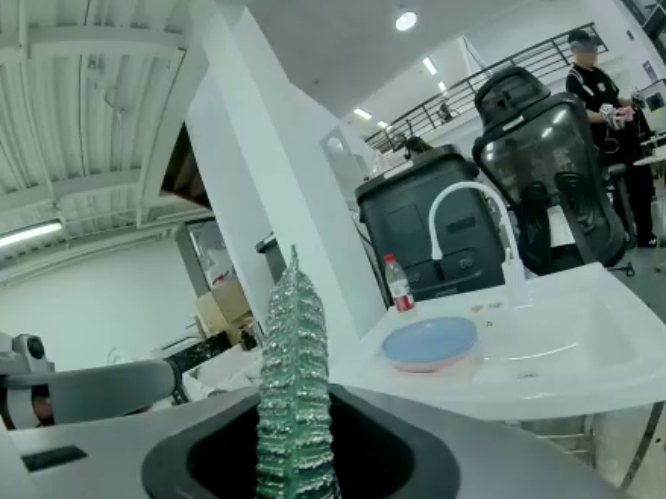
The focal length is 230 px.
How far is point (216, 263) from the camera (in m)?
2.362
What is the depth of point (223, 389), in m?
0.709
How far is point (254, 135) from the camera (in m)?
0.818
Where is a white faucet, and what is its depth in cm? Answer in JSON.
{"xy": [513, 272], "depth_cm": 47.5}
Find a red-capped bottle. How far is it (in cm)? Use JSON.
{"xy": [399, 284], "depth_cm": 70.9}
